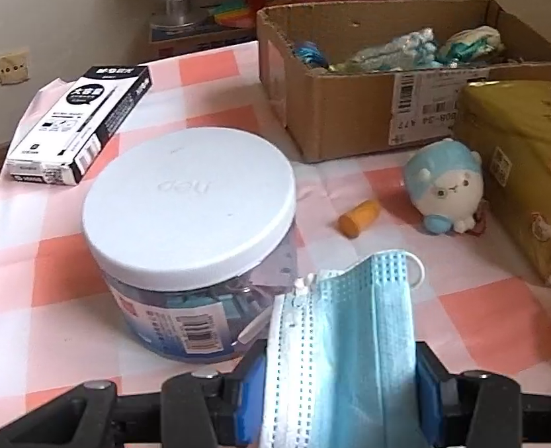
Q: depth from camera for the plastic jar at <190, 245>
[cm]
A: 19.3 cm
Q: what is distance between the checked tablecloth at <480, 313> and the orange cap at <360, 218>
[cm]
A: 8.7 cm
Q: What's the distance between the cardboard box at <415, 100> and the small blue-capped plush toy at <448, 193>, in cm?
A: 8.5 cm
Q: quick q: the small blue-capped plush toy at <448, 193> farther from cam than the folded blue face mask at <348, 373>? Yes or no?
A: Yes
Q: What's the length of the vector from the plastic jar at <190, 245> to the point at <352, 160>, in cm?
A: 17.8 cm
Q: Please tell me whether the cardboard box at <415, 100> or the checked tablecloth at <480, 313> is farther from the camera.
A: The cardboard box
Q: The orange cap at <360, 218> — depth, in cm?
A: 27.9 cm
